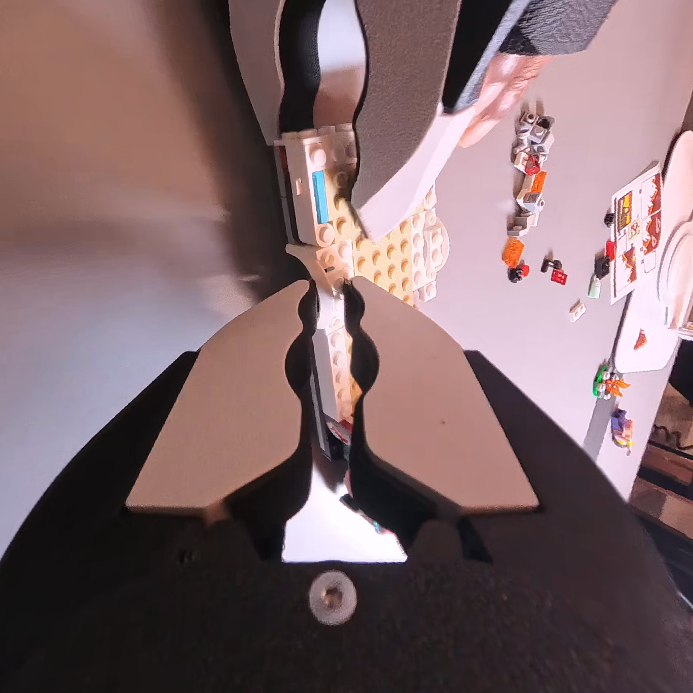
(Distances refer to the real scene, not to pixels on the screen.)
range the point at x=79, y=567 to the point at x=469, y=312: 227 mm
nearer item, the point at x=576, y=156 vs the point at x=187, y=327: the point at x=187, y=327
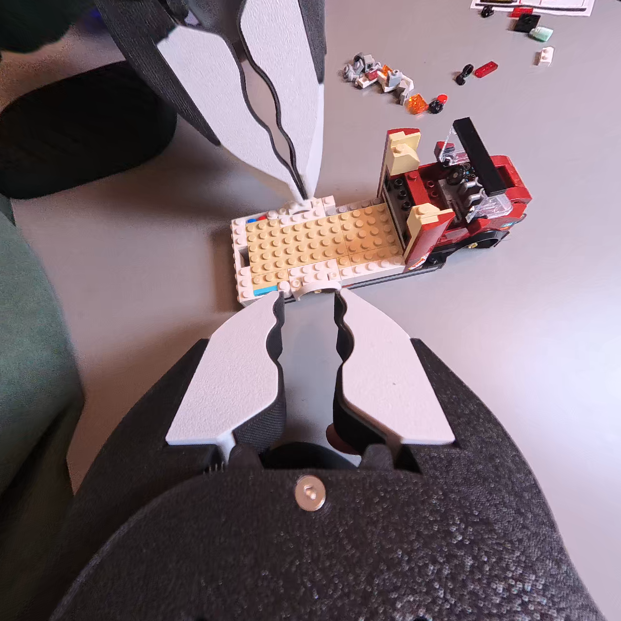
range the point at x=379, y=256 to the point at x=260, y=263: 77 mm
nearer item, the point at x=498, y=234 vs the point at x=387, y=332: the point at x=387, y=332
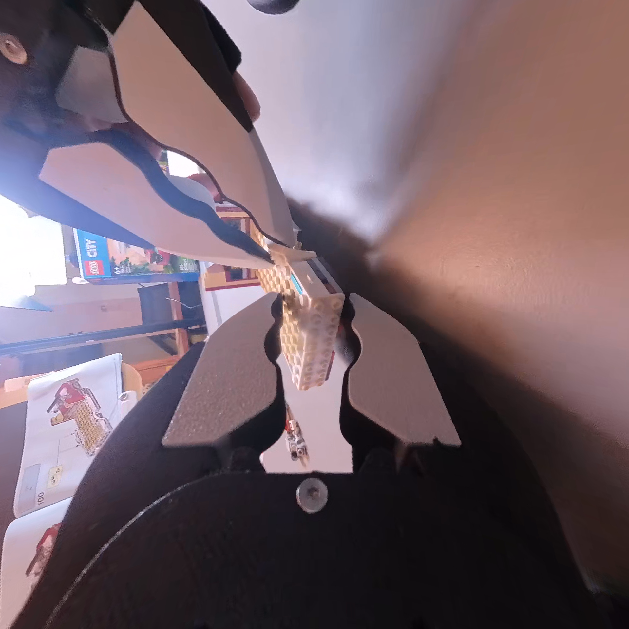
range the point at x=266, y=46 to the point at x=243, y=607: 293 mm
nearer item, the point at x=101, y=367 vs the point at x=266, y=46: the point at x=266, y=46
